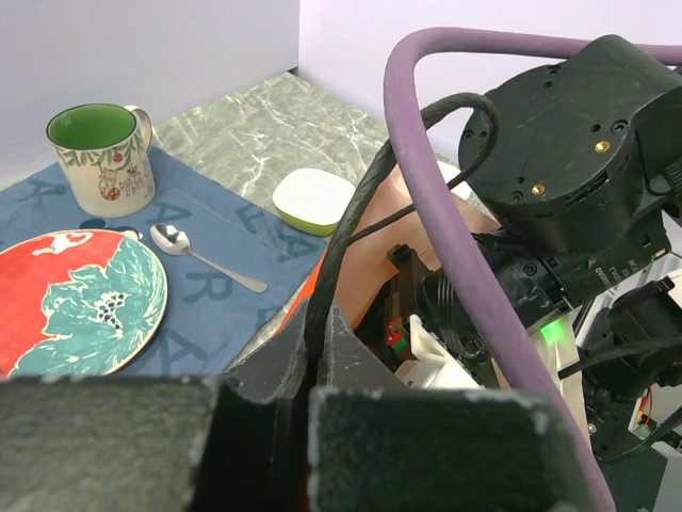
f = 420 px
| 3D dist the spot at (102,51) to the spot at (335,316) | 0.653 m. |
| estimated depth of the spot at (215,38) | 0.714 m. |
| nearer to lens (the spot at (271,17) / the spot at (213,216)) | The spot at (213,216). |
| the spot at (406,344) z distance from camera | 0.193 m. |
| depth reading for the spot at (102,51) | 0.588 m. |
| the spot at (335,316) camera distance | 0.123 m. |
